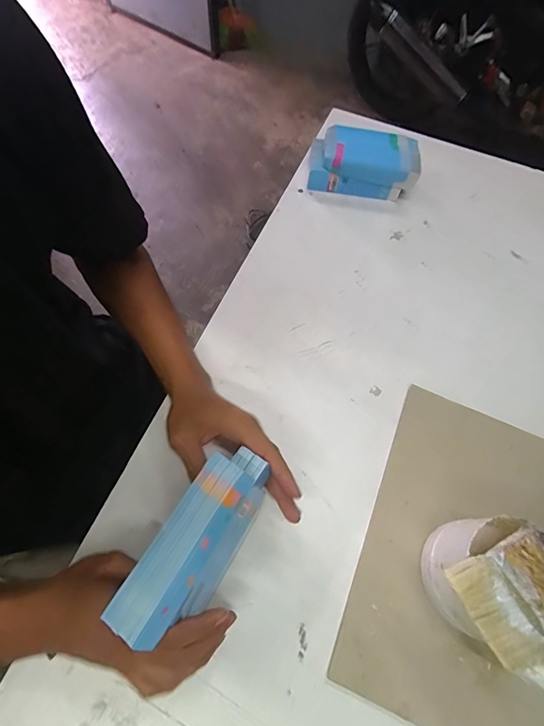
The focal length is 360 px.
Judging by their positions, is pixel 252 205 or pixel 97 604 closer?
pixel 97 604

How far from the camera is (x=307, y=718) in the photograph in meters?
0.312

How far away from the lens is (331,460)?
1.333 ft

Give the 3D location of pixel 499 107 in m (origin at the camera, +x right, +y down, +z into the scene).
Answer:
(0.902, -1.012, 1.434)

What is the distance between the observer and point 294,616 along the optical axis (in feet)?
1.122

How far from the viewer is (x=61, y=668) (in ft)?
1.030

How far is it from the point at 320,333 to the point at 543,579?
1.056 feet

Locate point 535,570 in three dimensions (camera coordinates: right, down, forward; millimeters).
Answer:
(207, 163, 285)

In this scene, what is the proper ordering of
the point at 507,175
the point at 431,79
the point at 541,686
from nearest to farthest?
1. the point at 541,686
2. the point at 507,175
3. the point at 431,79

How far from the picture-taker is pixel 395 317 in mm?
497

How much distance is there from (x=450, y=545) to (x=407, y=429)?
0.129 m

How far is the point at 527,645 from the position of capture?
268 mm

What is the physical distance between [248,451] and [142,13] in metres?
2.698

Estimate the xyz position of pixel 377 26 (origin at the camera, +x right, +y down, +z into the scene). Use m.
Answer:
(0.417, -1.327, 1.427)

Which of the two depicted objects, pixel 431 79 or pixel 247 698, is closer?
pixel 247 698

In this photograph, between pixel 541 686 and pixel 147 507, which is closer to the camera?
pixel 541 686

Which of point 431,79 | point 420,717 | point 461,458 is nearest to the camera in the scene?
point 420,717

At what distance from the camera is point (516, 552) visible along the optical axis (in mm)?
289

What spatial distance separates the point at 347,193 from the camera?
1.927 feet

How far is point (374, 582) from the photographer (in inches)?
14.20

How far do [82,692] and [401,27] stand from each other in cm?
197.5

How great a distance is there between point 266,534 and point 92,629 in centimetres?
16.3

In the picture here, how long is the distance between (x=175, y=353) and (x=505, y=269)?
501mm
